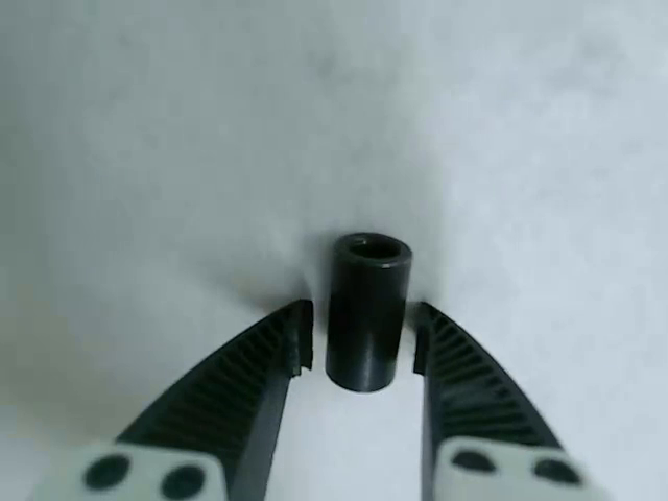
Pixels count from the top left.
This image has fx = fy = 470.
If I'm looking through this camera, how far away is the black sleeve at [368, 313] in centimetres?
12 cm

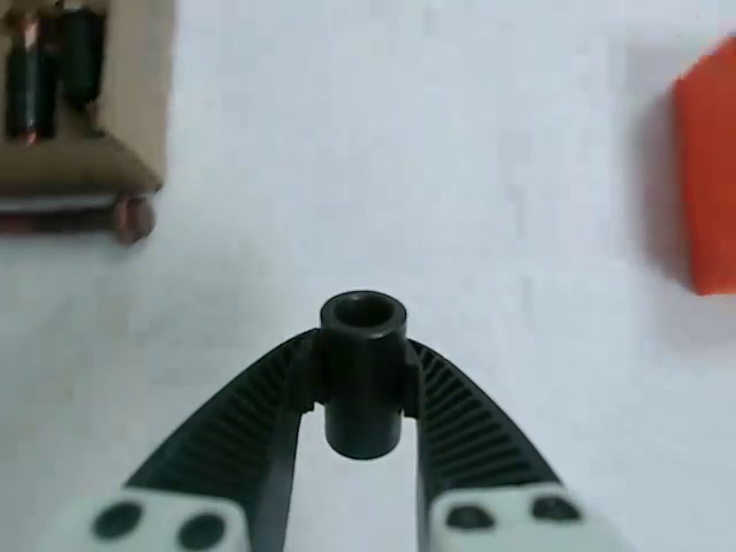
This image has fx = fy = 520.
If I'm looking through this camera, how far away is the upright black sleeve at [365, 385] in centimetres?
12 cm

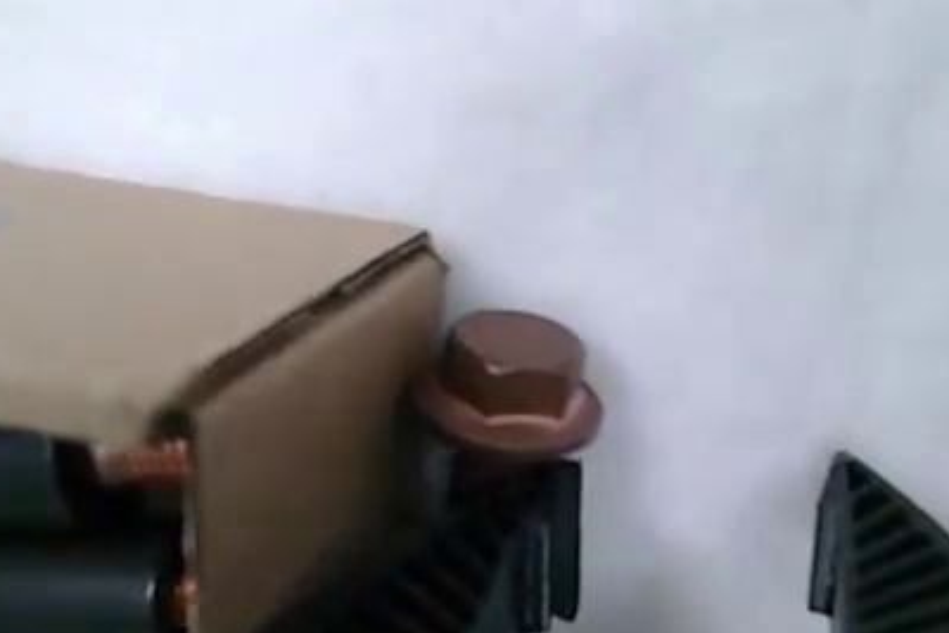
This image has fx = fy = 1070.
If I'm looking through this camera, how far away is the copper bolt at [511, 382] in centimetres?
11 cm

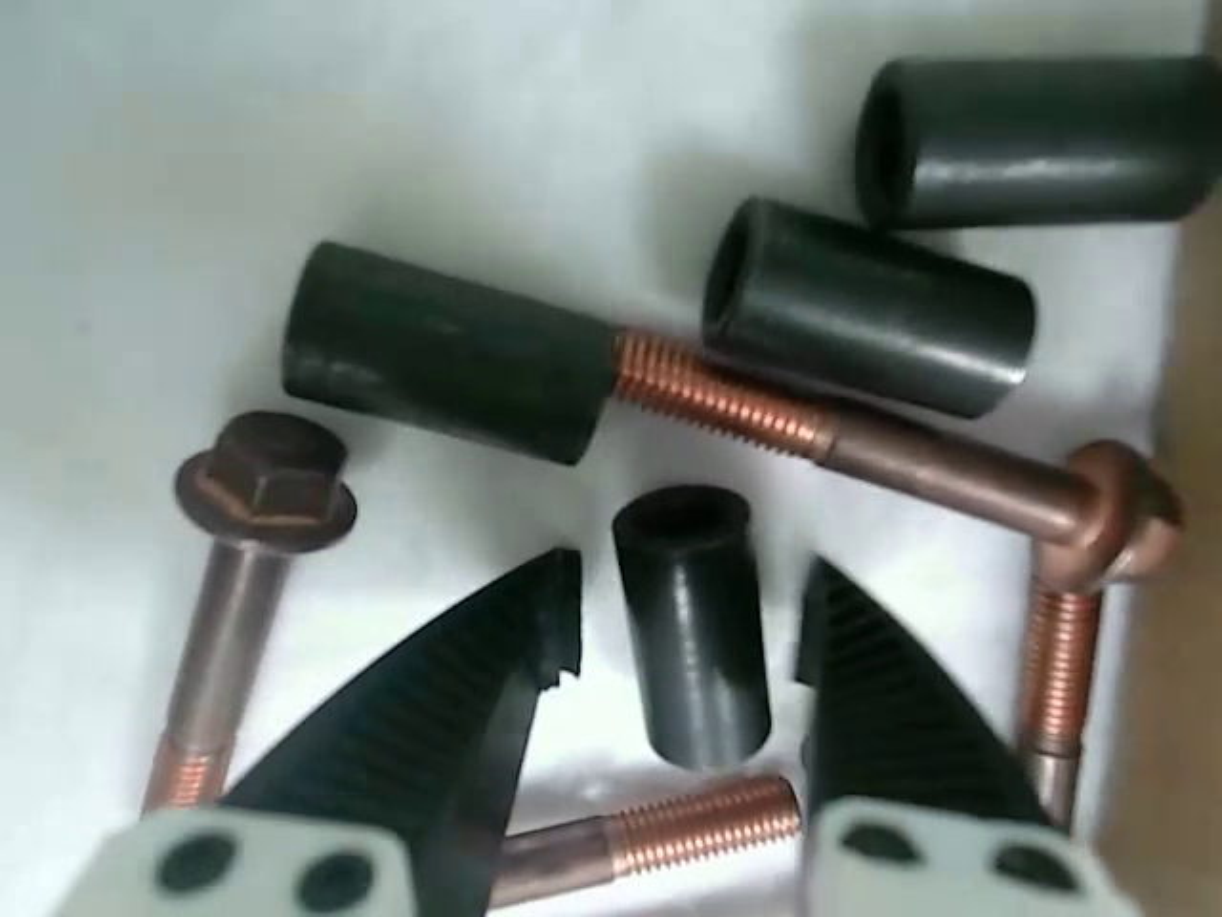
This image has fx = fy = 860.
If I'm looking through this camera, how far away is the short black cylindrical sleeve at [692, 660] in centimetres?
11 cm

